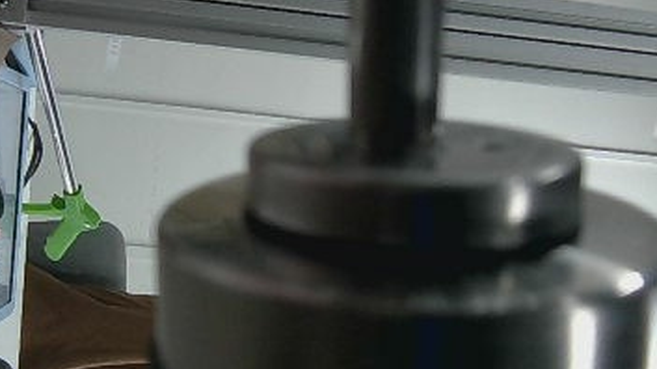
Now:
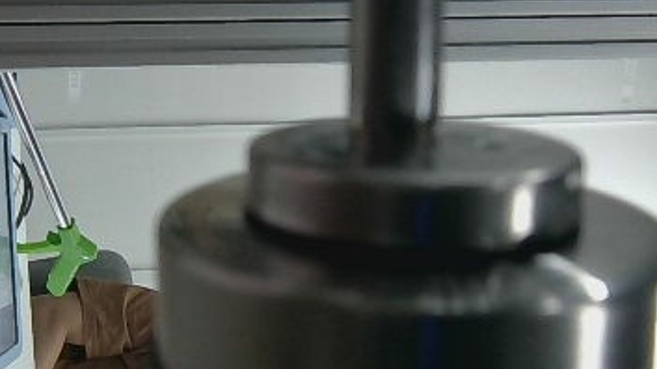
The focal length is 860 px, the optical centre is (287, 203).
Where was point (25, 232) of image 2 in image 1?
[29, 191]
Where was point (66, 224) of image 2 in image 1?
[72, 190]
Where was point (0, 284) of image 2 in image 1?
[2, 240]
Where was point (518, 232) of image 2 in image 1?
moved
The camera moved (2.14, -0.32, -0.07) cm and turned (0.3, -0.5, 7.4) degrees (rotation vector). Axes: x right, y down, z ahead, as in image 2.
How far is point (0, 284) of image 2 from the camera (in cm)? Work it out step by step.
Same point in image 1: (2, 240)
Lens distortion: small
Without the rotation = (2, 240) rotated by (-0.3, 0.5, -7.4) degrees = (18, 280)
Shift in x = 18 − 0 = 18 px
Pixels from centre = 18 − 287 = -269 px
Depth = (focal length × move right − pixels from centre × move ahead) ÷ shift = (860 × 2.14 − (-269) × (-0.07)) ÷ 18 = (1840.4 − 18.83) ÷ 18 = 1821.57 ÷ 18 = 101.2 cm
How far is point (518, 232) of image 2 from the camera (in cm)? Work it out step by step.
Same point in image 1: it moved, so can't triangulate
Depth by eye ≈ 18.2 cm
